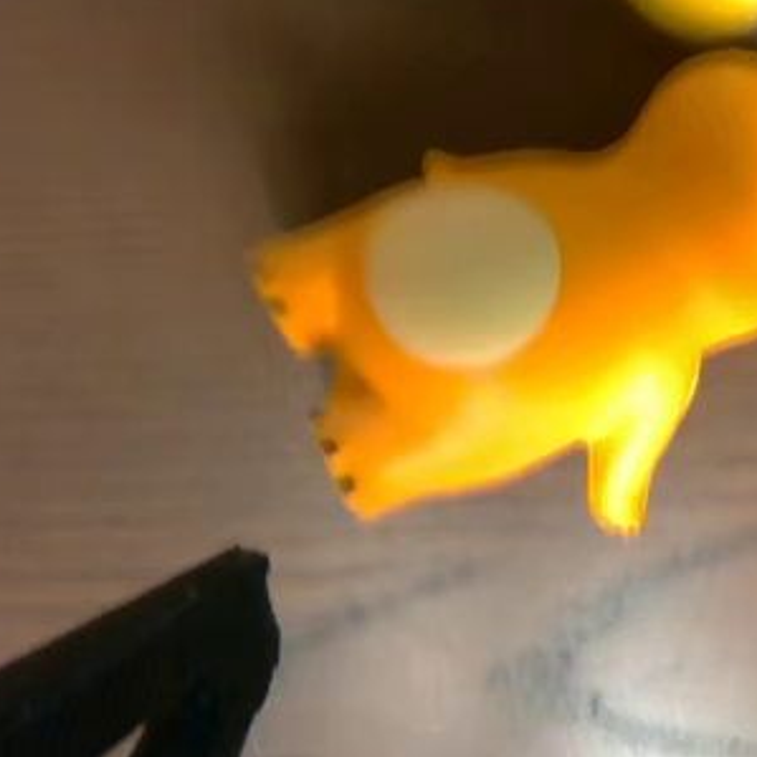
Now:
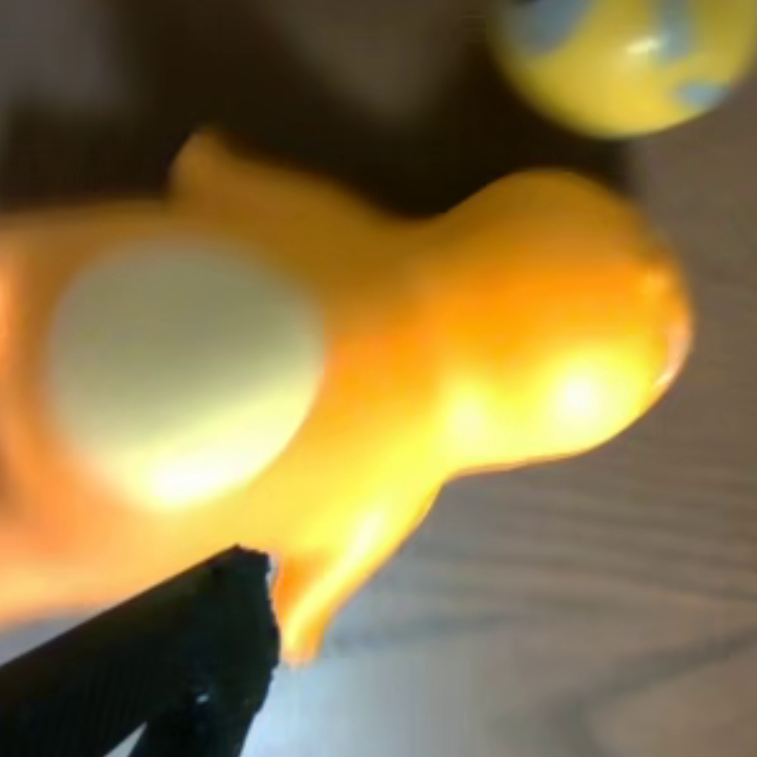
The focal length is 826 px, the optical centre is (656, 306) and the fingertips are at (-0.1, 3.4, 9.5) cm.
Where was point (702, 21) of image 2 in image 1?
out of view
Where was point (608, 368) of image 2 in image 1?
out of view
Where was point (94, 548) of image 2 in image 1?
[441, 424]
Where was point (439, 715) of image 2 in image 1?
out of view
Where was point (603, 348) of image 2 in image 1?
out of view
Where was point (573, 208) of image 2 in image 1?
[731, 82]
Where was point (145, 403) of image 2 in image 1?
[445, 311]
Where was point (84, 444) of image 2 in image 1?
[412, 344]
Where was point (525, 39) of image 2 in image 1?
out of view
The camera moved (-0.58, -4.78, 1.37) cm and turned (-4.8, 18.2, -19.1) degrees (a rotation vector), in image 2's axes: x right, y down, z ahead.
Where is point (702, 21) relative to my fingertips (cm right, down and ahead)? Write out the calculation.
Same point in image 1: out of view, so can't triangulate
Estimated depth ~ 16.3 cm
Right of the camera = (x - centre x) * depth / focal length = (702 - 656) * 16.3 / 826 = 0.9 cm
Down from the camera = (y - centre y) * depth / focal length = (21 - 306) * 16.3 / 826 = -5.6 cm
Offset = (right, down, depth) - fingertips = (0.9, -5.6, 16.3) - (-0.1, 3.4, 9.5) = (1.0, -9.0, 6.8) cm
Between the fingers? no
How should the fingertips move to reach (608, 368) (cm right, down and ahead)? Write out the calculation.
Same point in image 1: out of view, so can't triangulate
Estimated depth ~ 16.2 cm
Right of the camera = (x - centre x) * depth / focal length = (608 - 656) * 16.2 / 826 = -0.9 cm
Down from the camera = (y - centre y) * depth / focal length = (368 - 306) * 16.2 / 826 = 1.2 cm
Offset = (right, down, depth) - fingertips = (-0.9, 1.2, 16.2) - (-0.1, 3.4, 9.5) = (-0.8, -2.2, 6.7) cm
Between the fingers? no
